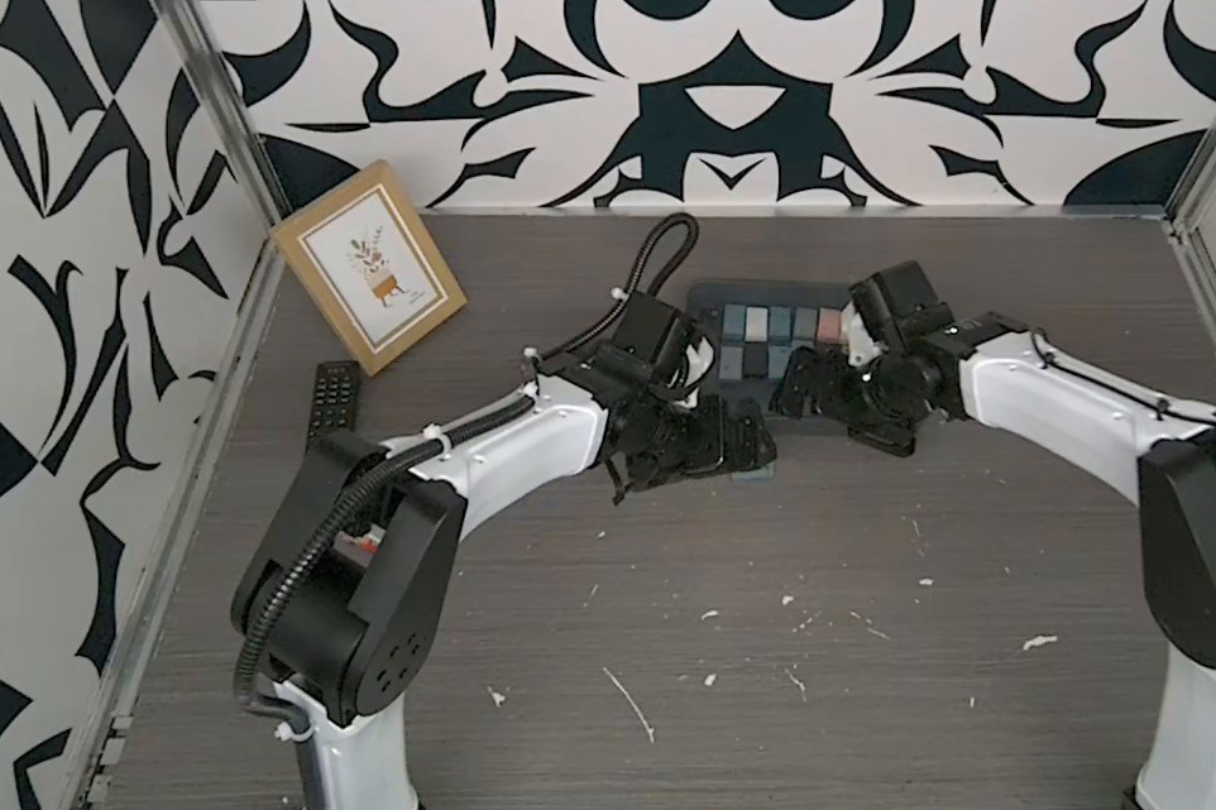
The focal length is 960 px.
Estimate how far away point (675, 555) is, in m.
0.940
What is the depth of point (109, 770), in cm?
83.4
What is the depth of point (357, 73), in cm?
110.5
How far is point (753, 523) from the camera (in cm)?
95.9
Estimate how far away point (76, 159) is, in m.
0.875
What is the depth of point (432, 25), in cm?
106.5
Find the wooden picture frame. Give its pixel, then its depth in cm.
(373, 267), 105.2 cm
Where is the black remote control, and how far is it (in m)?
(335, 383), 1.032 m
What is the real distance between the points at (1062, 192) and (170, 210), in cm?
107.7
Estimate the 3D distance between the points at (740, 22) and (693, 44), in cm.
5.8
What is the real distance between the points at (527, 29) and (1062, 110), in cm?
65.1
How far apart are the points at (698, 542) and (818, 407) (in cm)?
20.1
